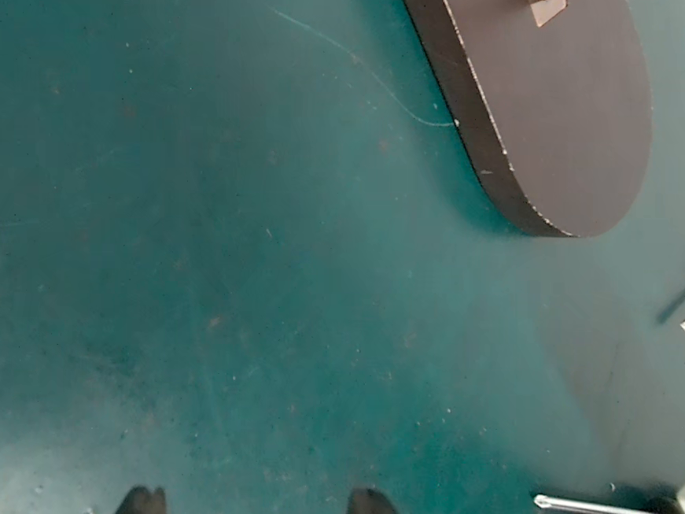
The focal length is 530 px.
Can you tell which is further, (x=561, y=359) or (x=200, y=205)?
(x=561, y=359)

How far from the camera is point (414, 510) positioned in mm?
225

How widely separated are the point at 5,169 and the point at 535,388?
241 mm

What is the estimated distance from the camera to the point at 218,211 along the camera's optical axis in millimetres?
172

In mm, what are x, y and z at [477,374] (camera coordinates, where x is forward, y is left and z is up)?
(247, -56, -47)

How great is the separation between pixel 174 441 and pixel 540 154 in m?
0.183

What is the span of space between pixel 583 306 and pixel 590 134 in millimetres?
83

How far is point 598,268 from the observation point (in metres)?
0.302

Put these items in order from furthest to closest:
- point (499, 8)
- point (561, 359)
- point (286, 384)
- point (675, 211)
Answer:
point (675, 211) > point (561, 359) > point (499, 8) > point (286, 384)

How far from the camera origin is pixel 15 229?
0.135m

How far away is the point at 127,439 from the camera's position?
15.5cm

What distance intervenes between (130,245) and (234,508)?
89 millimetres

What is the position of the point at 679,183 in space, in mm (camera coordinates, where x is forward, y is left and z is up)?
(352, -198, 43)

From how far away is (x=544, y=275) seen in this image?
0.275 metres

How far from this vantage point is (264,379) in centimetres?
18.3

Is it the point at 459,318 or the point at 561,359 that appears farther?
the point at 561,359

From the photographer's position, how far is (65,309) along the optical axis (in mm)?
143

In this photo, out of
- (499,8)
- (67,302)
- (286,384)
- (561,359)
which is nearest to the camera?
(67,302)

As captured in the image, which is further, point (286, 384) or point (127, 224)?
point (286, 384)

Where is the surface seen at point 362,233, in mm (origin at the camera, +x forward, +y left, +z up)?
(208, -6, 9)

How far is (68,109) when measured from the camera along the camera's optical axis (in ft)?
0.467

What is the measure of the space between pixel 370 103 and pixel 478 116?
4.7 cm

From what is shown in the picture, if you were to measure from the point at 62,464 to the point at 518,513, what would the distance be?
0.204 meters
